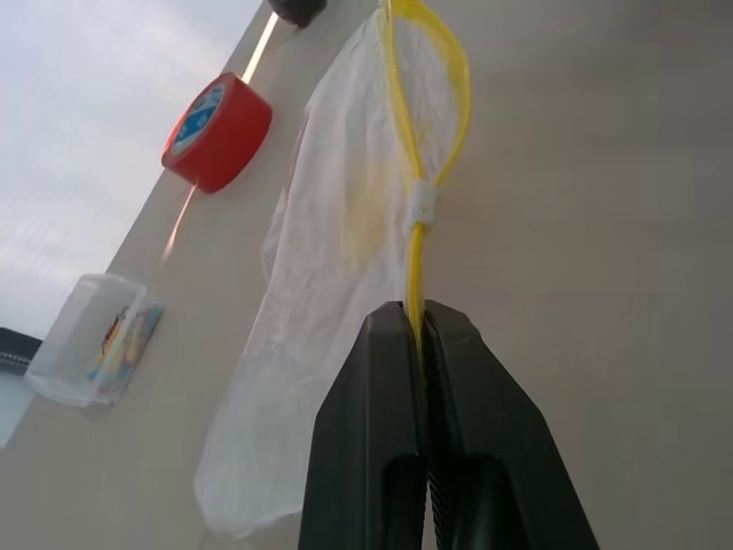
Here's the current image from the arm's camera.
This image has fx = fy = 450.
| farther from viewpoint the surface at x=104, y=329 vs the surface at x=299, y=36 | The surface at x=299, y=36. |
| range the surface at x=40, y=351 to the surface at x=80, y=363 | 3 centimetres. |
| further back: the surface at x=110, y=293 or the surface at x=58, y=236 | The surface at x=58, y=236. |
| Euclidean distance the surface at x=104, y=329 to the surface at x=58, y=236 | 35 centimetres. |
| estimated depth of the surface at x=80, y=363 | 38 centimetres. |
| Euclidean the surface at x=164, y=299–the surface at x=110, y=293 | 5 centimetres. |
| distance from camera to the surface at x=40, y=351 | 37 centimetres. |
